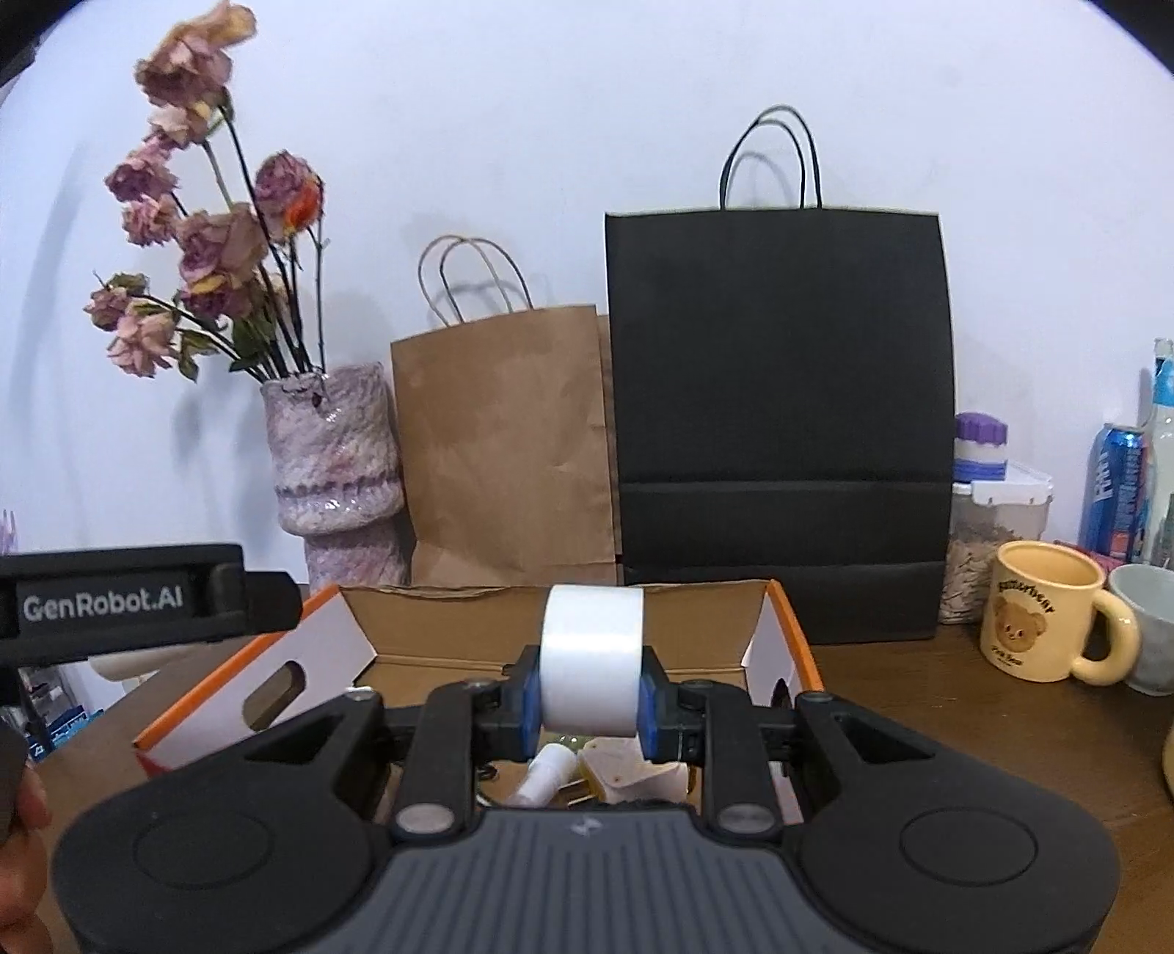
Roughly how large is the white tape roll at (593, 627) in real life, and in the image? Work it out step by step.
Actual size: about 3.5 cm
Edges: (587, 734), (594, 586)
Apparent size = sqrt((594 - 587)^2 + (734 - 586)^2) = 148 px
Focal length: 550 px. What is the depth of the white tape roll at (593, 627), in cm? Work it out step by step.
Distance from the camera = focal length * actual size / apparent size = 550 * 3.5 / 148 = 13.0 cm
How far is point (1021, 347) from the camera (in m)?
0.39
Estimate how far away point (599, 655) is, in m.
0.12
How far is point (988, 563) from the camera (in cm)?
35.5
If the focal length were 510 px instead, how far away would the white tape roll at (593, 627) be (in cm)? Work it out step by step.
Distance from the camera = focal length * actual size / apparent size = 510 * 3.5 / 148 = 12.1 cm
